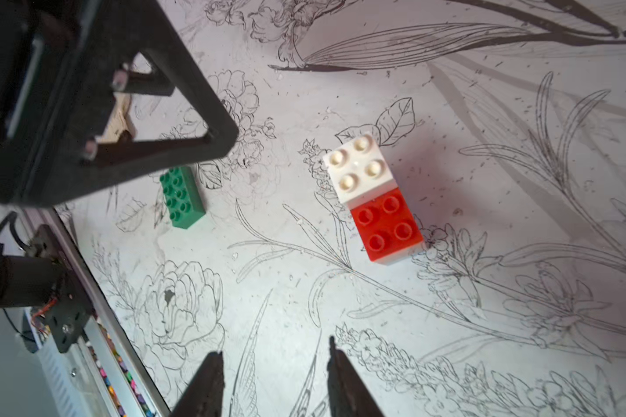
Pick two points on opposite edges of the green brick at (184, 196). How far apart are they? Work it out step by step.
Real span ≈ 3.7 cm
Edges: (165, 203), (198, 192)
Apparent span = √((198 - 165)² + (203 - 192)²) = 35 px
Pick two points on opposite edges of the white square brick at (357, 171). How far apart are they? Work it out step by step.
Real span ≈ 3.1 cm
Edges: (332, 183), (383, 159)
Apparent span = √((383 - 332)² + (183 - 159)²) = 56 px
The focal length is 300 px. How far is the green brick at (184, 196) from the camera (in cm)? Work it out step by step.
Depth = focal length · real span / apparent span = 300 · 3.7 / 35 = 31.7 cm
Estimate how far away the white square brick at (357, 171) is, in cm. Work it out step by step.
Depth = focal length · real span / apparent span = 300 · 3.1 / 56 = 16.6 cm
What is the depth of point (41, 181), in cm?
7.8
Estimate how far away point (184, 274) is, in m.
0.322
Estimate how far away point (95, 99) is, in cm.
7.6
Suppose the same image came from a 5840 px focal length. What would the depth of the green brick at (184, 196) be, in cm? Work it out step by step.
Depth = focal length · real span / apparent span = 5840 · 3.7 / 35 = 617.4 cm
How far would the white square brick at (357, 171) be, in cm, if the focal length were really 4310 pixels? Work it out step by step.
Depth = focal length · real span / apparent span = 4310 · 3.1 / 56 = 238.6 cm
